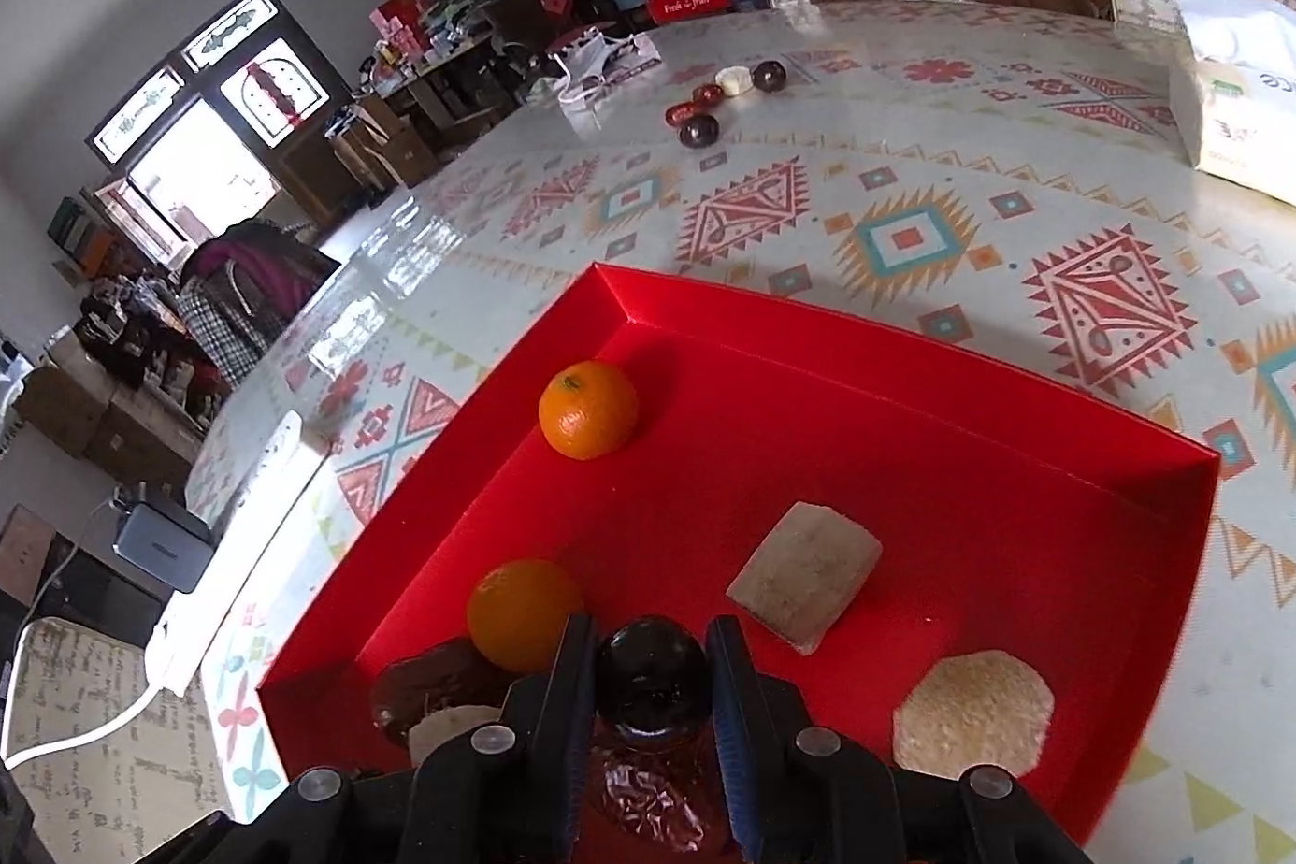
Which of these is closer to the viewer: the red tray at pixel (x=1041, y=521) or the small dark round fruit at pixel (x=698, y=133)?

The red tray.

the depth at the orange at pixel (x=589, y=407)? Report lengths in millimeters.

Approximately 191 millimeters.

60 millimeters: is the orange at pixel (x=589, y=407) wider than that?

No.

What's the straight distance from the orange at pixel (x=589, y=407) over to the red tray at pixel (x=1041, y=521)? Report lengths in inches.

Approximately 5.7 inches.

